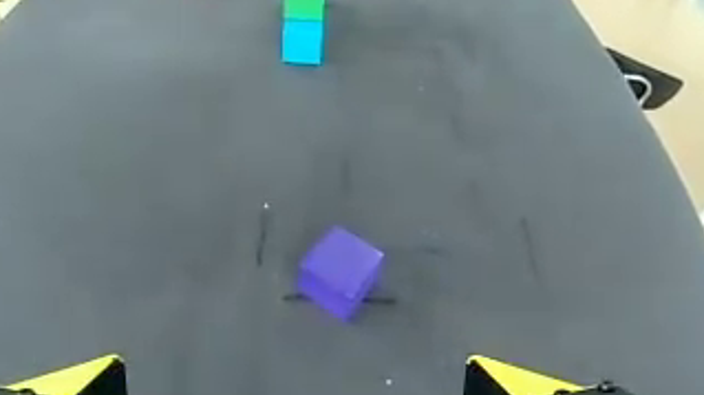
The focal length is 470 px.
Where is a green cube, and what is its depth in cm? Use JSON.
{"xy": [301, 5], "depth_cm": 33.0}
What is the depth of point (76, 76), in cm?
34.9
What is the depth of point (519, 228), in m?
0.267
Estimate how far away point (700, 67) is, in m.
1.959
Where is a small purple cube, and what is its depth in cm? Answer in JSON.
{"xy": [338, 270], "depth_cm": 21.3}
